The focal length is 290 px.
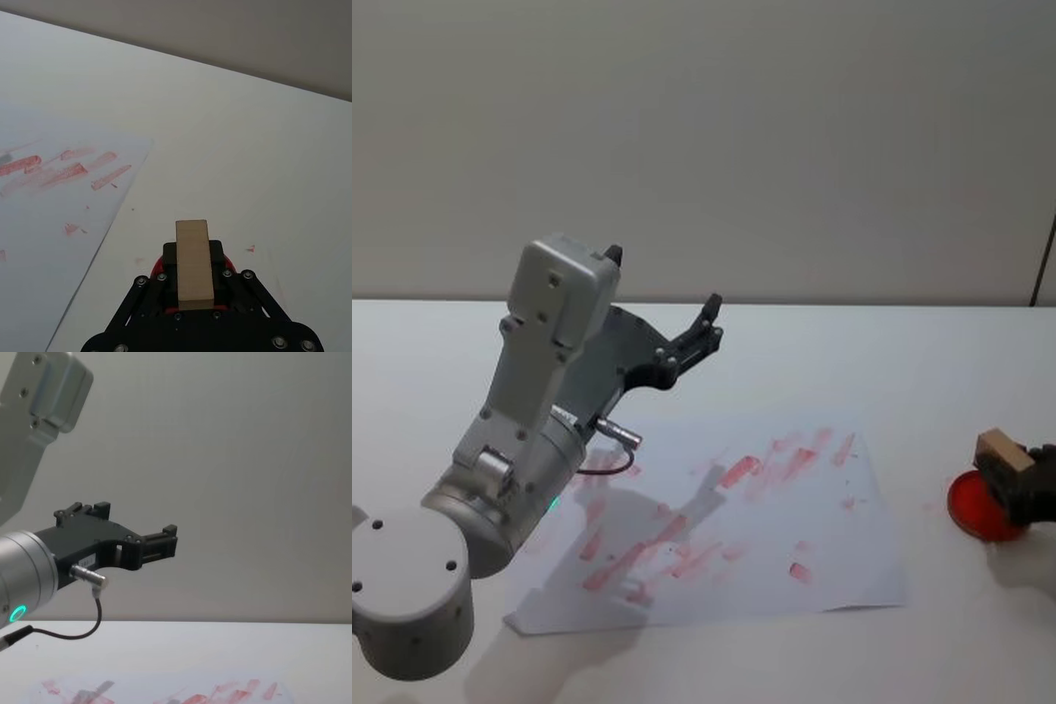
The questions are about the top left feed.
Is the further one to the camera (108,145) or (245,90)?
(245,90)

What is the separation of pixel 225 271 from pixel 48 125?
259 mm

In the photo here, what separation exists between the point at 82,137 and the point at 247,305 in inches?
9.66

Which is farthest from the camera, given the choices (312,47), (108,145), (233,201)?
(312,47)

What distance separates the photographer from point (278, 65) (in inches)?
14.37

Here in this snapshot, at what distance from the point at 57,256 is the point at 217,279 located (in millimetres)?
151

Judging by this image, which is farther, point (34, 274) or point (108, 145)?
point (108, 145)

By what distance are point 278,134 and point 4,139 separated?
0.953ft

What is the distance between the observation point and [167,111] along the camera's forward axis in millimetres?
326

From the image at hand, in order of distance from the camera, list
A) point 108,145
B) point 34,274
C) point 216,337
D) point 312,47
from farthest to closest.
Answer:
point 312,47, point 108,145, point 34,274, point 216,337

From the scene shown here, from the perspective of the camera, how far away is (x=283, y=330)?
0.327ft

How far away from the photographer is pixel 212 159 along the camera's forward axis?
0.952 ft

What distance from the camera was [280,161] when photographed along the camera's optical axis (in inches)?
11.32

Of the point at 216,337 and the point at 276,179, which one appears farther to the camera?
the point at 276,179

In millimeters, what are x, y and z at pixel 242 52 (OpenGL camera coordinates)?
(87, 162, -373)

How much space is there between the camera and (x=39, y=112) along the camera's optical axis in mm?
327

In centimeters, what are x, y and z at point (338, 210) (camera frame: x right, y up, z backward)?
(14.9, -3.2, -25.7)

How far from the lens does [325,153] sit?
11.46 inches

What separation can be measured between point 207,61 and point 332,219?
0.880ft

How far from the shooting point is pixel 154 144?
11.84 inches

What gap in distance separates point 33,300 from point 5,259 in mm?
44

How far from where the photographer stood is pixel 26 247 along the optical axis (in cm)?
24.2

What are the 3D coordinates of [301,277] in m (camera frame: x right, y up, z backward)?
(0.100, -0.081, -0.224)
